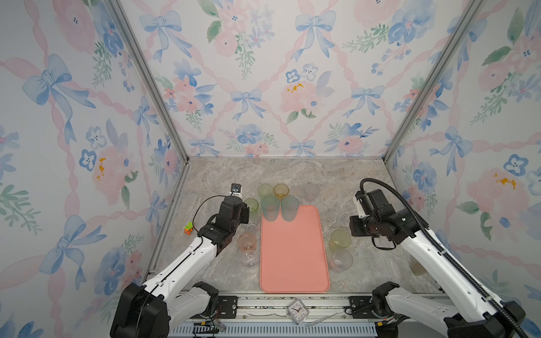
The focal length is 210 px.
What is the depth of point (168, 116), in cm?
104.3
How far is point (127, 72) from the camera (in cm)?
79.9
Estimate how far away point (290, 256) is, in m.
0.863
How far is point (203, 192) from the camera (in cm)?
109.5
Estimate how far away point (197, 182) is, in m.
1.137
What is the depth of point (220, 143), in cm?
121.4
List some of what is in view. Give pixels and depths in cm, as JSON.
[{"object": "yellow green cup", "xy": [337, 241], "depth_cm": 91.1}, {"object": "clear pinkish cup", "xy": [341, 260], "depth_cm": 86.1}, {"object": "pink rectangular tray", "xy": [293, 260], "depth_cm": 85.8}, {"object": "small clear glass", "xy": [249, 259], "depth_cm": 86.7}, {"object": "clear textured cup", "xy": [312, 189], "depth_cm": 100.9}, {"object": "bright green glass", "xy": [253, 203], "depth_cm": 96.5}]
